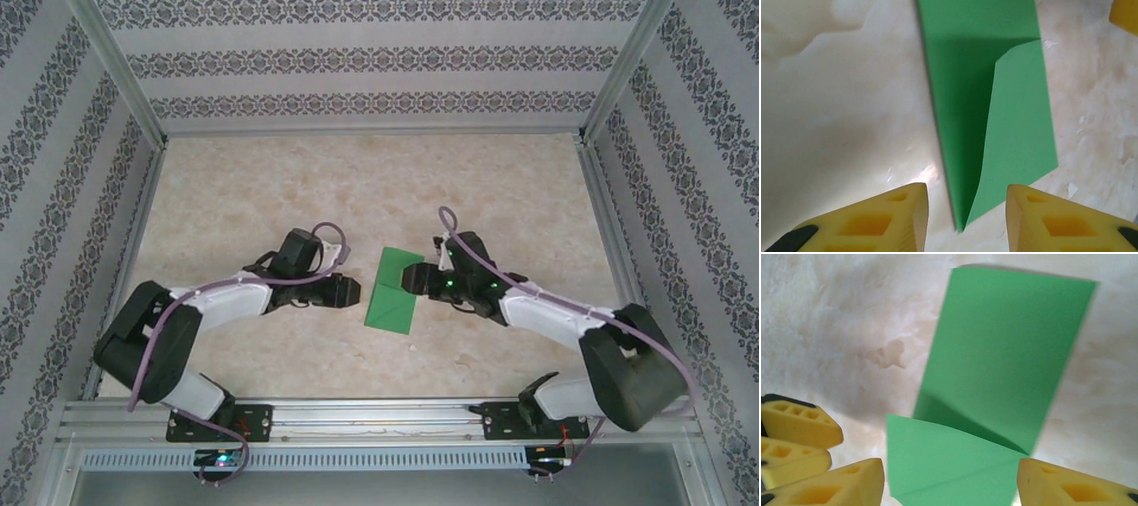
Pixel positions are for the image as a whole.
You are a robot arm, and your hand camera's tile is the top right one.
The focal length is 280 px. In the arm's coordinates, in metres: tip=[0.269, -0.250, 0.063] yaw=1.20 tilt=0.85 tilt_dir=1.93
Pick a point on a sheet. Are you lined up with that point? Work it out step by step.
Sheet: pixel (973, 28)
Going straight down, the gripper lands at: (899, 173)
Error right in the picture ≈ 0.043 m
Error up in the picture ≈ 0.077 m
Picture right, in the arm's axes = (cos(yaw), sin(yaw)) = (cos(1.20), sin(1.20)) = (0.362, 0.932)
Picture up, in the arm's axes = (-sin(yaw), cos(yaw)) = (-0.932, 0.362)
Move = error right * picture right + error up * picture up = 0.043 * (0.362, 0.932) + 0.077 * (-0.932, 0.362) = (-0.056, 0.068) m
New position = tip + move = (0.269, -0.250) + (-0.056, 0.068) = (0.213, -0.182) m
Distance to move = sqrt((-0.056)^2 + 0.068^2) = 0.088 m
Lined up (within 0.02 m)? 0.088 >= 0.02, so no
